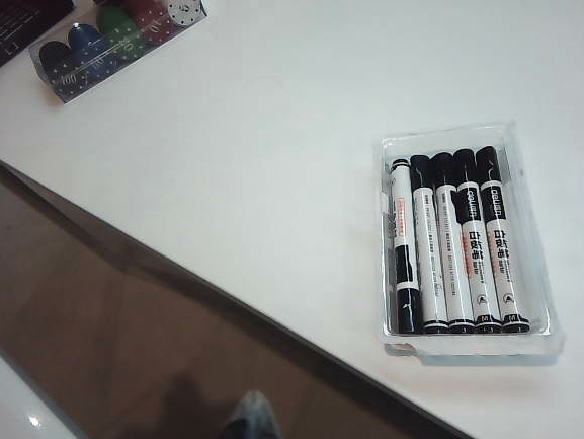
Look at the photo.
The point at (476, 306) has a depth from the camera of twenty-nine centimetres.
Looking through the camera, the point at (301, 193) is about thirty-nine centimetres away.
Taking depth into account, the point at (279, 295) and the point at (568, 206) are twenty-two centimetres apart.
